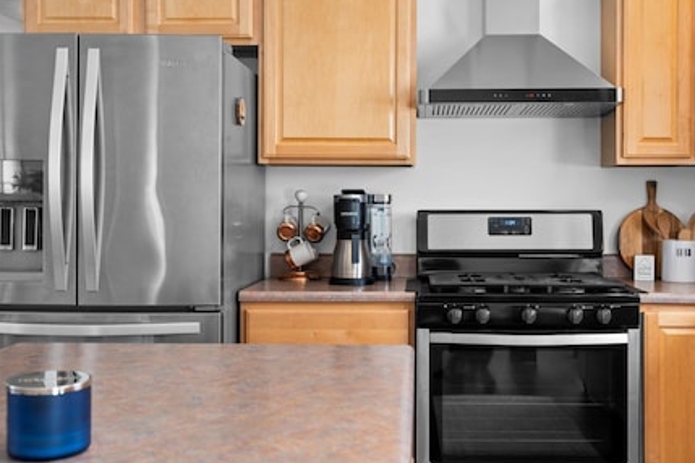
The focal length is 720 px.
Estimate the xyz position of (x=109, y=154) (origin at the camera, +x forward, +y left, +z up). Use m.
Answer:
(2.54, 0.81, 0.27)

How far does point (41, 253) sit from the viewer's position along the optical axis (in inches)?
106

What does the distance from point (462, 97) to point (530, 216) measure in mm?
687

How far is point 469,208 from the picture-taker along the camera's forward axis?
316 centimetres

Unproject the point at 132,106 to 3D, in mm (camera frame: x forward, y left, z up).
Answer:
(2539, 738, 435)

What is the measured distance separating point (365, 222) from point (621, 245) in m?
1.13

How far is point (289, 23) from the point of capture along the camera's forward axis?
2829 mm

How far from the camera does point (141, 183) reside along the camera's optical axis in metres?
2.54

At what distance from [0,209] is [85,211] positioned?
36 cm

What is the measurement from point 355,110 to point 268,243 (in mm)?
782

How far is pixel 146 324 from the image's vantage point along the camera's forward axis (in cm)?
255

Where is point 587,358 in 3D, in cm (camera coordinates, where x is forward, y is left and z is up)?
(252, -85, -45)

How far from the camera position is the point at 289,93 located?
2.85 m

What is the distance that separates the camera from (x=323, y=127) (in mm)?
2839

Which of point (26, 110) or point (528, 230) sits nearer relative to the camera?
point (26, 110)

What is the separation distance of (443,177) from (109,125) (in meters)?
1.39

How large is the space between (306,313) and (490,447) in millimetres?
807

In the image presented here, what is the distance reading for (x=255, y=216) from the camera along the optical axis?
9.95 ft

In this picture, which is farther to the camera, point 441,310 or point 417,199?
point 417,199

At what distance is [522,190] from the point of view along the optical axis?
3132 mm
